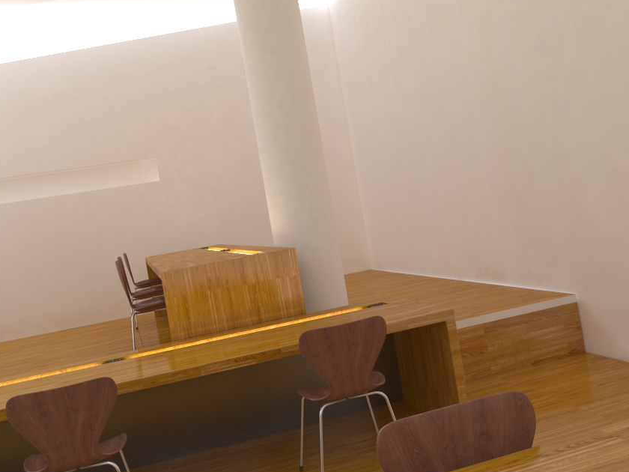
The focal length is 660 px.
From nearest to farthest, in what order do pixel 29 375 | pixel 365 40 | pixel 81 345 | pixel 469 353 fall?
pixel 29 375 → pixel 469 353 → pixel 81 345 → pixel 365 40

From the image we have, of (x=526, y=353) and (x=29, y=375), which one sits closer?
(x=29, y=375)

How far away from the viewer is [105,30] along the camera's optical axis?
23.3 feet

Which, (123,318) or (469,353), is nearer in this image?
(469,353)

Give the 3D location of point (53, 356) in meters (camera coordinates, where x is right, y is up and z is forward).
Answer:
(-2.06, -0.95, 5.25)

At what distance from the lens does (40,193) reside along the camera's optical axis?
7.01 metres

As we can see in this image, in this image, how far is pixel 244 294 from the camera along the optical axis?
3700 mm

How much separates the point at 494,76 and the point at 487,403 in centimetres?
363

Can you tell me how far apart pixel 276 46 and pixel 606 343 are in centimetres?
275

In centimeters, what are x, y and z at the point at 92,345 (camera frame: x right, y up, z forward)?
(-184, -90, 550)

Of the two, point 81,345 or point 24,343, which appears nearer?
point 81,345

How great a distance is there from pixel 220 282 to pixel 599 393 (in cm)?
208

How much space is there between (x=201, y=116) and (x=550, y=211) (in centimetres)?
418

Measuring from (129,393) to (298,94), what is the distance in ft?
6.82

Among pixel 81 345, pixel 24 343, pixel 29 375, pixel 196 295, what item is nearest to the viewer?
pixel 29 375

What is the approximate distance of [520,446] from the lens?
1.53 metres

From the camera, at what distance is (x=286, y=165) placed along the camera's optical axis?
4.23 metres

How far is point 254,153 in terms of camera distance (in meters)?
7.42

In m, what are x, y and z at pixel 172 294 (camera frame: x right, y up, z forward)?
(-0.77, -0.32, 3.59)

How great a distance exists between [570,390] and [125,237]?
16.1 feet

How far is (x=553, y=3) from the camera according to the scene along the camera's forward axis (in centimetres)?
398

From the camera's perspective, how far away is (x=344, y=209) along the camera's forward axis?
771 cm

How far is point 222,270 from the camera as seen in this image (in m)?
3.67
